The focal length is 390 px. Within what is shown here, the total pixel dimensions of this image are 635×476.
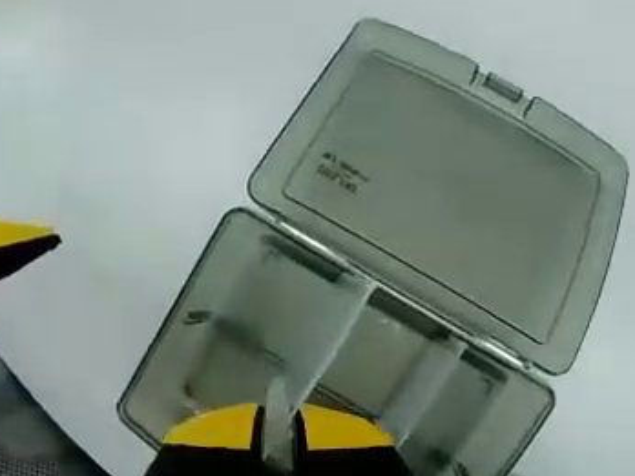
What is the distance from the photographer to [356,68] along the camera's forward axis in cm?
18.3

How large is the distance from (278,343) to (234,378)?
31mm

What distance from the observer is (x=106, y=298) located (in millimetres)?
208

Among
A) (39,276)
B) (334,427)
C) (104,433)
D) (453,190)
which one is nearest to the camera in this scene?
(334,427)

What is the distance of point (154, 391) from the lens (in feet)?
0.540

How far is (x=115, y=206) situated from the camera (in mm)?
216

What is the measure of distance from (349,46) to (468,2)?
0.107m

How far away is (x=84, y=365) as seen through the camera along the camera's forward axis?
20.3 centimetres

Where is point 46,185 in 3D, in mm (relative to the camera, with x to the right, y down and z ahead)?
(-196, -39, 228)

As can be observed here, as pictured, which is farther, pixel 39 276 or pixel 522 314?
pixel 39 276

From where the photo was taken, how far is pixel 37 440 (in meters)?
0.194

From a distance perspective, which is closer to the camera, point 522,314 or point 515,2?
point 522,314

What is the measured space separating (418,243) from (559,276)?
0.236ft

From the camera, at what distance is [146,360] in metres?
0.153

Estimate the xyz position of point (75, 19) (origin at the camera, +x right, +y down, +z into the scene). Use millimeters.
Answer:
(-211, -200, 254)

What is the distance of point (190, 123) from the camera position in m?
0.218

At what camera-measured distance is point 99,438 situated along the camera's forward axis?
0.640 feet

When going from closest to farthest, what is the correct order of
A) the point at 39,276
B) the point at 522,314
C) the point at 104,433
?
the point at 522,314, the point at 104,433, the point at 39,276

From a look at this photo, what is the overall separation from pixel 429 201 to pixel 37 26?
39.0 centimetres

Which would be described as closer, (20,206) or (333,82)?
(333,82)

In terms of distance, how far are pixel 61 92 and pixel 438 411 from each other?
342mm

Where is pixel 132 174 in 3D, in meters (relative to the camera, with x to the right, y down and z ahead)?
(-0.115, -0.040, 0.218)

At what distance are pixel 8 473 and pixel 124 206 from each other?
21.2 cm
